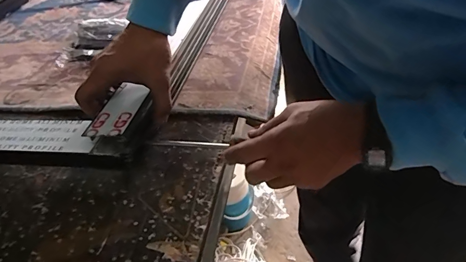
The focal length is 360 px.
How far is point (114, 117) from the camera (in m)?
0.43
